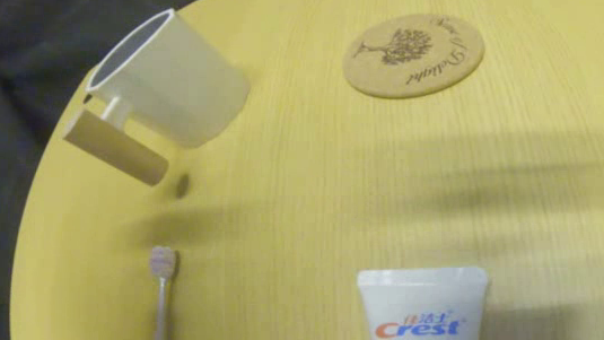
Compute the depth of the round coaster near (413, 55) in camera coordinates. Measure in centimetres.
about 22.1 cm
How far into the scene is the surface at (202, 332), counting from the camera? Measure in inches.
about 7.4 in
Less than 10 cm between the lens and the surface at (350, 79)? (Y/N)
N
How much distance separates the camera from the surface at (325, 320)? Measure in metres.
about 0.157 m
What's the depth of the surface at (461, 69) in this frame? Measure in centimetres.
about 20.0 cm
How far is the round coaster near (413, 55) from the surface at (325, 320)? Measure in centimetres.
about 18.2 cm
